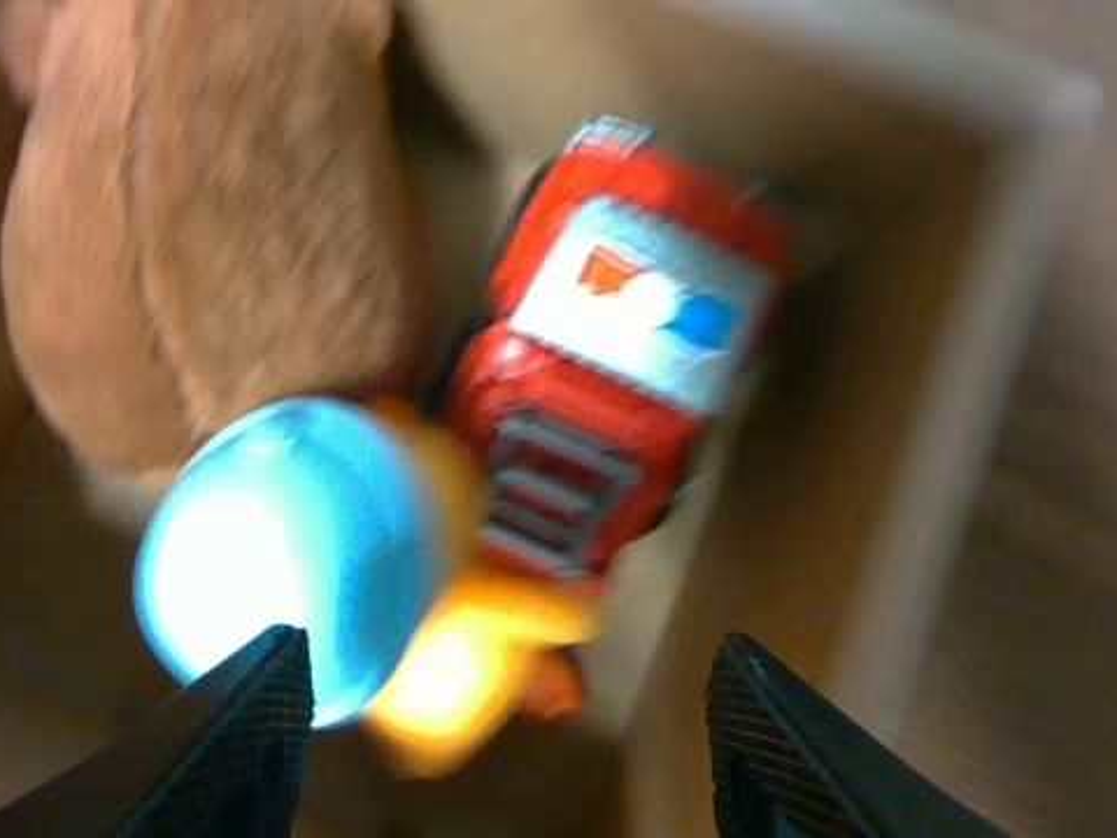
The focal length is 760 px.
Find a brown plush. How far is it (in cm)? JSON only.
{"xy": [215, 282], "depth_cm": 12.7}
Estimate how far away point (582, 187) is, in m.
0.15
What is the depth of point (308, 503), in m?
0.12
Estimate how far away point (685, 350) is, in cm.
14.8
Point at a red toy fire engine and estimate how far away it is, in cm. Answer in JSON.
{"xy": [643, 266], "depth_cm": 14.8}
